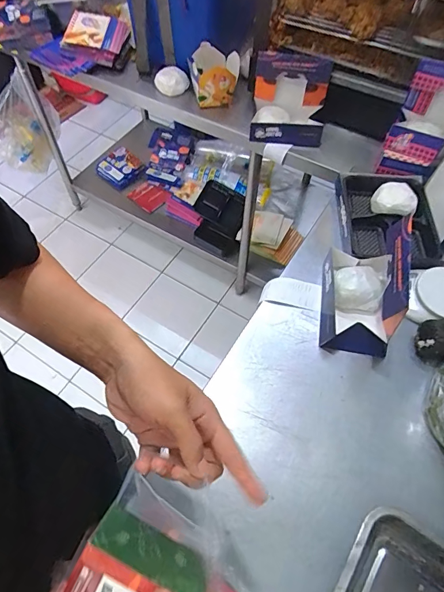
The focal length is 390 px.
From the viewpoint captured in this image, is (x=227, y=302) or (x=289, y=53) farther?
(x=227, y=302)

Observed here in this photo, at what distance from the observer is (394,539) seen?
0.527 meters

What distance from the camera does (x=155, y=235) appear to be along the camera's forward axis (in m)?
1.797

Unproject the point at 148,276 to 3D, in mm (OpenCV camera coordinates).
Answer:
(-344, -89, 1801)

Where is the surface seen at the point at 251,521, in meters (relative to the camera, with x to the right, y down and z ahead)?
(0.040, 0.314, 0.551)

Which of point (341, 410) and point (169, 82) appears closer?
point (341, 410)

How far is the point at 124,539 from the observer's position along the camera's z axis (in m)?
0.351

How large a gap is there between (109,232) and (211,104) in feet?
3.263

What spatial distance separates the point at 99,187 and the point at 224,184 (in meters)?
0.632

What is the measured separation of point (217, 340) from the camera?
1685mm

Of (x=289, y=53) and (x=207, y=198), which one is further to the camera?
(x=207, y=198)

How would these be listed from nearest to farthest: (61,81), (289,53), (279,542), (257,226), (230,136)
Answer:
(279,542) → (289,53) → (230,136) → (257,226) → (61,81)

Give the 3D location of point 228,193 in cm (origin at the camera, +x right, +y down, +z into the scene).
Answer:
(2.5, -41.9, 159.4)

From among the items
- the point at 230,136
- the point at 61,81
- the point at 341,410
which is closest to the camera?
the point at 341,410

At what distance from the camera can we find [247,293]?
168.8 cm

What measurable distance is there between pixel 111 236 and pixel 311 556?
5.268 ft

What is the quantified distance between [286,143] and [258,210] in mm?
623

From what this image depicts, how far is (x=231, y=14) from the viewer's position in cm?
101.8

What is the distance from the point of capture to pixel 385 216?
0.765m

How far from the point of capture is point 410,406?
0.631 metres

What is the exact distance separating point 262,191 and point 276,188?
0.224m

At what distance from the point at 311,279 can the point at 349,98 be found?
50.6 centimetres

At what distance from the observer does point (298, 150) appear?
3.170 feet
